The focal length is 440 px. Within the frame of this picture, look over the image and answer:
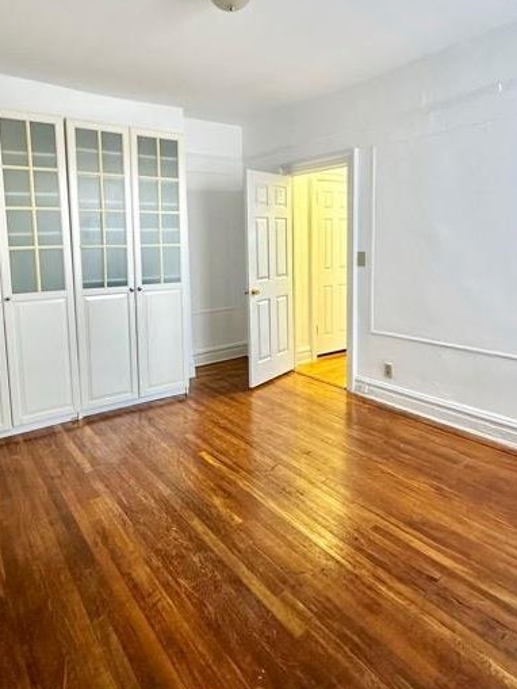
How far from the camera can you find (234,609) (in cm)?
172

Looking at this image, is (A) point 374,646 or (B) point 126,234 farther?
(B) point 126,234

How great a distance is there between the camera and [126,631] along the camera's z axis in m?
1.62

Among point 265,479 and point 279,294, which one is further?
point 279,294

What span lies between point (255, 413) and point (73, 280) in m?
1.74

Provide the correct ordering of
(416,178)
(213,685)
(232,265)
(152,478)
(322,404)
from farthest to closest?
1. (232,265)
2. (322,404)
3. (416,178)
4. (152,478)
5. (213,685)

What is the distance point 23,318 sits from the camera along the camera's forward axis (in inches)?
118

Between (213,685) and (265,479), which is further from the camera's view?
(265,479)

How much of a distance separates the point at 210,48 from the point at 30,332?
7.60 ft

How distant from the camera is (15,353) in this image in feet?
9.81

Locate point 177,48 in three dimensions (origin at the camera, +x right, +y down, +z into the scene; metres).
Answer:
(-0.52, -1.93, 2.56)

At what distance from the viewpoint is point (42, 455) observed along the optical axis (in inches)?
112

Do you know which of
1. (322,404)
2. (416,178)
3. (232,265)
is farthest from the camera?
(232,265)

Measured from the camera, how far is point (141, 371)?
3636 mm

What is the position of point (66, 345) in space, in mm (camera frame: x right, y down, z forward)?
(-1456, -7, 3211)

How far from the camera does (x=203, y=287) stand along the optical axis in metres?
4.63

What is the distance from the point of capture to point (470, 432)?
320 centimetres

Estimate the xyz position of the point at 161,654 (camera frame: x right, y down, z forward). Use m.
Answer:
(-0.33, 1.00, 1.55)

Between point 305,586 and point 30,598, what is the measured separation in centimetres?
105

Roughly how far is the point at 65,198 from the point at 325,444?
2525 mm

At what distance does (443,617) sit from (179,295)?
2799 mm

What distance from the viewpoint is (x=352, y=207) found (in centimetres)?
358

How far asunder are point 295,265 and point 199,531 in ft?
10.0
